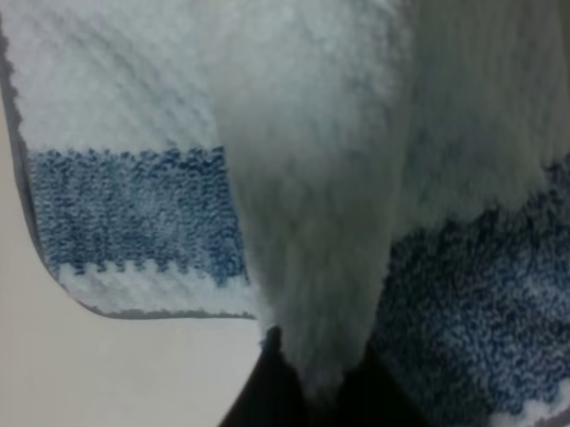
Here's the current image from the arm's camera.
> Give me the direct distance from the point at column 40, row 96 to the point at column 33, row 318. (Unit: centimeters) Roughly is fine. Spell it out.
Nine centimetres
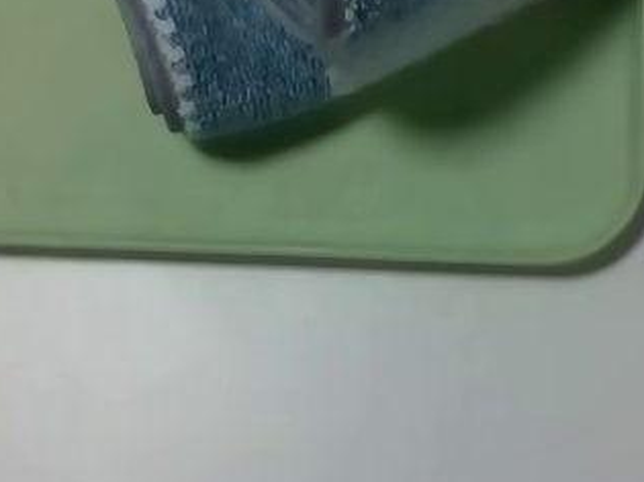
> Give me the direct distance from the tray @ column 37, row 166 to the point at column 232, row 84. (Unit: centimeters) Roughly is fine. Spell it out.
Nine centimetres
